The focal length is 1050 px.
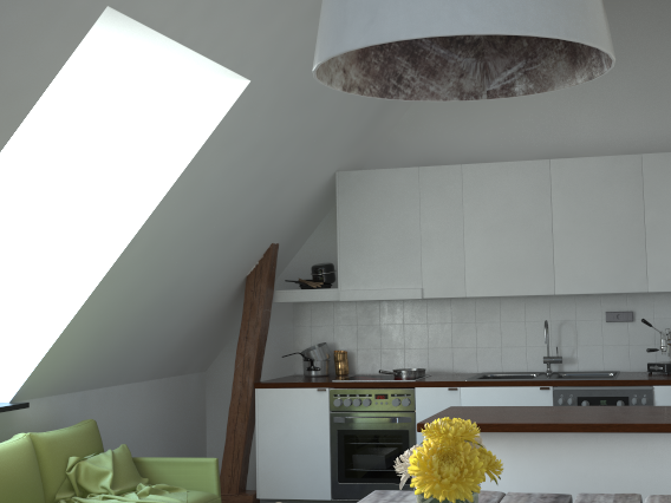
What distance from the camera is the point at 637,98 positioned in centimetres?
719

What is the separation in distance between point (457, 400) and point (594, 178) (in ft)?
5.61

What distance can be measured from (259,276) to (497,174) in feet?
5.89

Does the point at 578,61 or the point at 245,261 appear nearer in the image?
the point at 578,61

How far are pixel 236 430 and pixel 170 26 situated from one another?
11.8 ft

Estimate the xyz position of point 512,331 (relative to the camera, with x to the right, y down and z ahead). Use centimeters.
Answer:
(125, 57, 739)

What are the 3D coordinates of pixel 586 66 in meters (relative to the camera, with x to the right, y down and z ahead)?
(0.61, -0.45, 2.52)

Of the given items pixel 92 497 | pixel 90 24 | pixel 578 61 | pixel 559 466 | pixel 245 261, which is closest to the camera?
pixel 578 61

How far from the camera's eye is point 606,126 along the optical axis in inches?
286

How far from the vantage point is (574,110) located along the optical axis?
24.0 feet

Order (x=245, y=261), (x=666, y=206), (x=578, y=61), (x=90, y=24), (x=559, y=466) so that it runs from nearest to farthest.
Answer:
(x=578, y=61) → (x=90, y=24) → (x=559, y=466) → (x=666, y=206) → (x=245, y=261)

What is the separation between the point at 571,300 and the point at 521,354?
1.71 feet

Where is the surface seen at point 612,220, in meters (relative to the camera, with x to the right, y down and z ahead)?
(1.82, -0.20, 6.77)

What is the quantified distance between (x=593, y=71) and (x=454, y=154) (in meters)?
5.10

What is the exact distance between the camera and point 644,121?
717 cm

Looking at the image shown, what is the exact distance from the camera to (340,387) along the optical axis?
6.99 metres

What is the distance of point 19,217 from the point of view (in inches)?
228

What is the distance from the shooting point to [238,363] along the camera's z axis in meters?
7.35

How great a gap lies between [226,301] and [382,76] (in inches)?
191

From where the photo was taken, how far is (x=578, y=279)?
22.4 feet

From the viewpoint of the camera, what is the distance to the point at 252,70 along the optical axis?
5334 mm

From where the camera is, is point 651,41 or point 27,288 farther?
point 651,41

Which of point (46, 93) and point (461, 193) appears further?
point (461, 193)
